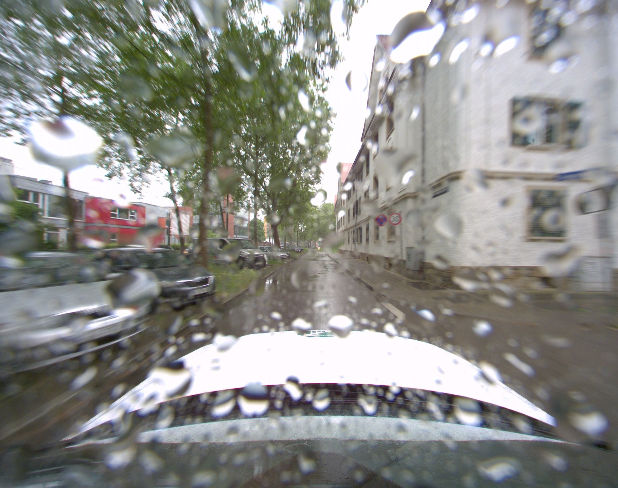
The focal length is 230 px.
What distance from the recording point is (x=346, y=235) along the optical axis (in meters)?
33.4

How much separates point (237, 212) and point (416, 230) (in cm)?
2778

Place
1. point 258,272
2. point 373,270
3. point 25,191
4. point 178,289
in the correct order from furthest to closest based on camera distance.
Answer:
1. point 25,191
2. point 373,270
3. point 258,272
4. point 178,289

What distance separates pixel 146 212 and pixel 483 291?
4365cm

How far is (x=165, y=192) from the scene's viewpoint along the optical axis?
21.4m

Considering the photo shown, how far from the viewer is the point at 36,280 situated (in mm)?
2732

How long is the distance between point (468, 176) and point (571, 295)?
4234 mm

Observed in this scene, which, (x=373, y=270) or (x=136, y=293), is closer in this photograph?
(x=136, y=293)

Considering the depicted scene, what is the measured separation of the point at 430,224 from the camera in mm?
9147

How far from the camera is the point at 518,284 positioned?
24.7 ft

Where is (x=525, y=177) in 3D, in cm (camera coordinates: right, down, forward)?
(703, -212, 765)

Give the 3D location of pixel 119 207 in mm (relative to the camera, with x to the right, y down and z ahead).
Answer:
(-26511, -4806, 31661)

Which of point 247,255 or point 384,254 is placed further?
point 384,254

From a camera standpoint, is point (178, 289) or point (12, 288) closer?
point (12, 288)

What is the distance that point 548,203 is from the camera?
7.65 m

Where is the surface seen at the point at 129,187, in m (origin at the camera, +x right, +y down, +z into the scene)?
(-13.46, -3.98, 16.94)

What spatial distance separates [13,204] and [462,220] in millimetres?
32034

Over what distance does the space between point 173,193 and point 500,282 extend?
23.3 m

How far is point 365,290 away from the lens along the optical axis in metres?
7.56

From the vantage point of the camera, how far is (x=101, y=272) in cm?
316

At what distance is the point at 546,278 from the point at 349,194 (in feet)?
83.9

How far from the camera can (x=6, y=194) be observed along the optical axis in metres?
22.0

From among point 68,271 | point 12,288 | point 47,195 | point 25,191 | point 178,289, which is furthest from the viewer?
point 47,195
